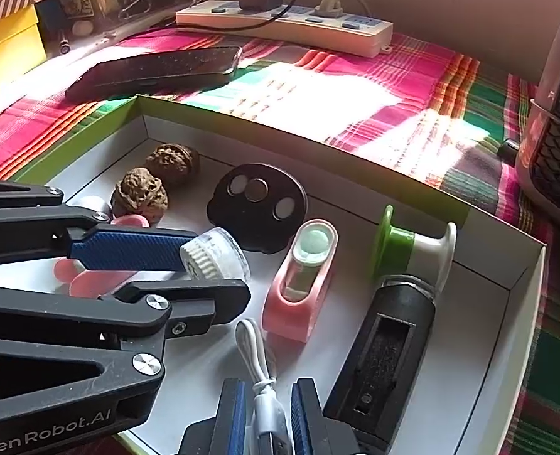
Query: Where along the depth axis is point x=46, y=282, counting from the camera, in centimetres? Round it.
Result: 17 centimetres
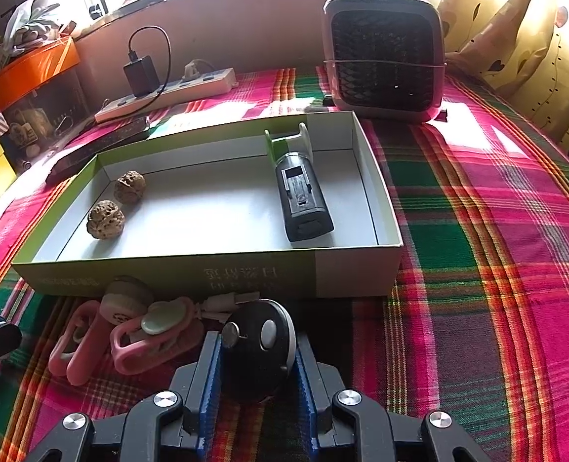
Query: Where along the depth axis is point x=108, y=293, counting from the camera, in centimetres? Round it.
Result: 13 centimetres
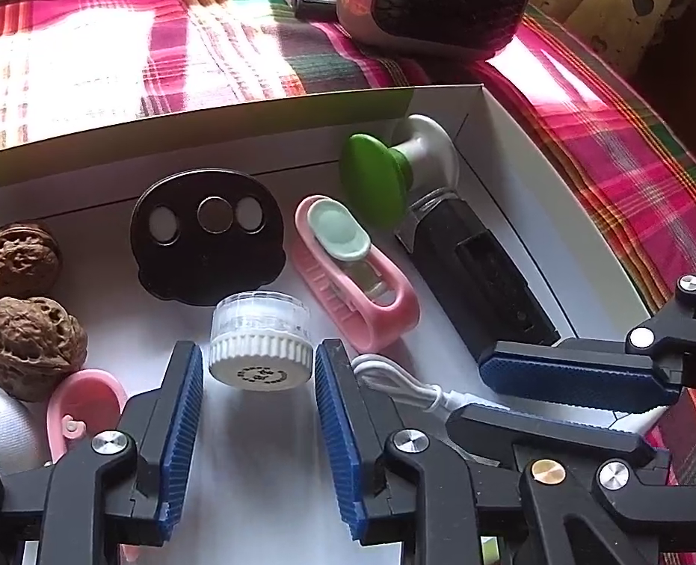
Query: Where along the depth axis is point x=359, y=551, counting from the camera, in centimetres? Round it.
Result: 11 centimetres
